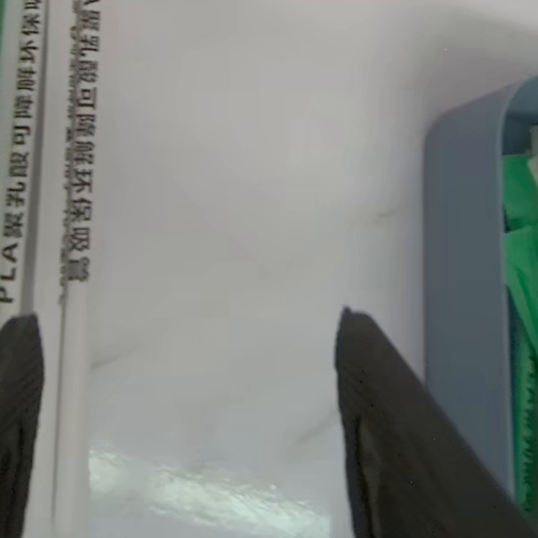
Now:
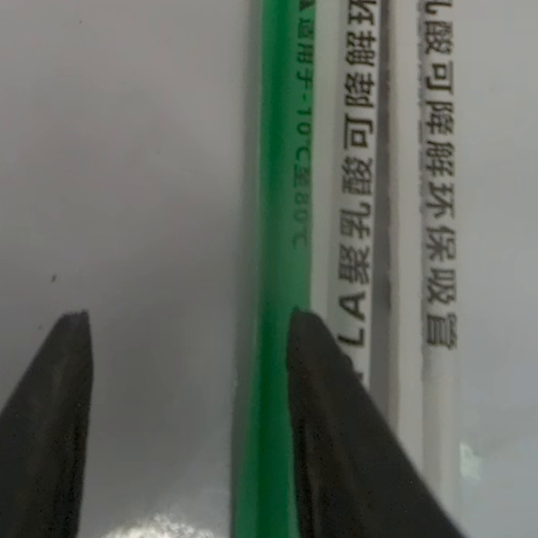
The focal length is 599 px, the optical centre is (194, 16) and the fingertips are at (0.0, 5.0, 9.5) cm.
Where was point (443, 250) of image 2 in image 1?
[81, 214]
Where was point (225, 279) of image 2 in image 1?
out of view
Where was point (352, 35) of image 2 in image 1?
[20, 70]
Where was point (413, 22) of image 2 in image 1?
[67, 61]
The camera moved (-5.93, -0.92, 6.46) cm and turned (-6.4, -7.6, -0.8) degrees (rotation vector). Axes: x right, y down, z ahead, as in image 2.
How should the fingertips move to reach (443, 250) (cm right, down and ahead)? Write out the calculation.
Same point in image 1: (81, 214)
Lens distortion: small
Without the rotation = (81, 214) rotated by (6.4, 7.6, 0.8) degrees = (162, 139)
Disparity in x = 162 - 443 = -281 px
Pixels from centre = 162 - 194 = -32 px
Depth = (focal length * move right - pixels from centre * move ahead) / disparity = (599 * (-5.93) - (-32) * 6.46) / (-281) = (-3552.07 - (-206.72)) / (-281) = -3345.35 / (-281) = 11.9 cm
Right of the camera ~ 5.0 cm
Down from the camera ~ 4.4 cm
Offset = (right, down, depth) - fingertips = (5.0, 4.4, 11.9) - (0.0, 5.0, 9.5) = (5.0, -0.6, 2.4) cm
If I closed now, would that point be between the fingertips? no
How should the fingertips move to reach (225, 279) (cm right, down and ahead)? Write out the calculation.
Same point in image 1: out of view, so can't triangulate
Depth ~ 11.2 cm
Right of the camera ~ 0.6 cm
Down from the camera ~ 4.6 cm
Offset = (right, down, depth) - fingertips = (0.6, 4.6, 11.2) - (0.0, 5.0, 9.5) = (0.6, -0.4, 1.7) cm
If I closed now, would that point be between the fingertips? no
